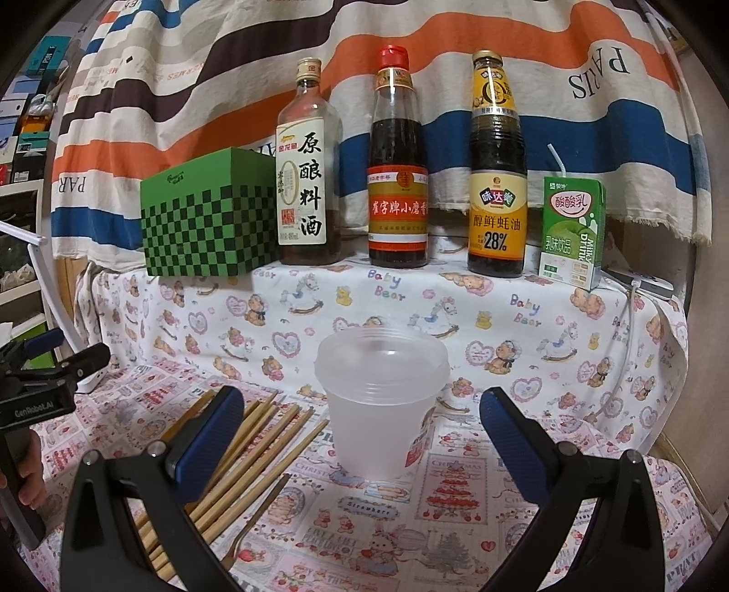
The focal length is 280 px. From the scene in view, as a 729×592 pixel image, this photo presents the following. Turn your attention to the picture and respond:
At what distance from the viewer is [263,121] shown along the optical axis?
1.064 feet

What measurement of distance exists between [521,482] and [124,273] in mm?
551

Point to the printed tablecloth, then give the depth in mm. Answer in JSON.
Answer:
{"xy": [456, 515], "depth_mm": 153}

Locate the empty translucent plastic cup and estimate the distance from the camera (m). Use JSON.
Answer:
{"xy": [382, 401], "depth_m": 0.159}

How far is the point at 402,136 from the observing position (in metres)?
0.237

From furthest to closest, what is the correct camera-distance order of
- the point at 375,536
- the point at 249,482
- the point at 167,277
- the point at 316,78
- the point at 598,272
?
1. the point at 167,277
2. the point at 316,78
3. the point at 598,272
4. the point at 249,482
5. the point at 375,536

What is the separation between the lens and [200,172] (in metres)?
0.229

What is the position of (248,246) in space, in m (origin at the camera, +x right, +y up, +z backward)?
(-0.119, 0.064, -0.270)

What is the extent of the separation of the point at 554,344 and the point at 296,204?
299 mm

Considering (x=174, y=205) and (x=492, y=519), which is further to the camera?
(x=174, y=205)

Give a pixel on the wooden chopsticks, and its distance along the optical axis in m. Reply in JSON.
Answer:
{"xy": [255, 451], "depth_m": 0.213}

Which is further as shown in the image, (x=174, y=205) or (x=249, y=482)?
(x=174, y=205)

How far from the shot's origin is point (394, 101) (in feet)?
0.750

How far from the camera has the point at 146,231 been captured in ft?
0.892

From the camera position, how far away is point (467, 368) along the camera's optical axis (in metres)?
0.256

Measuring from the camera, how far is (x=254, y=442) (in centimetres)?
22.6

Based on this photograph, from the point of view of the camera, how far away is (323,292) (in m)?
0.267

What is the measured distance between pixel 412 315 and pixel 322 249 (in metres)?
0.116

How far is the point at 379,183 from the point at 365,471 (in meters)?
0.257

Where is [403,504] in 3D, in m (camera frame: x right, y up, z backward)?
(0.030, -0.146, -0.168)
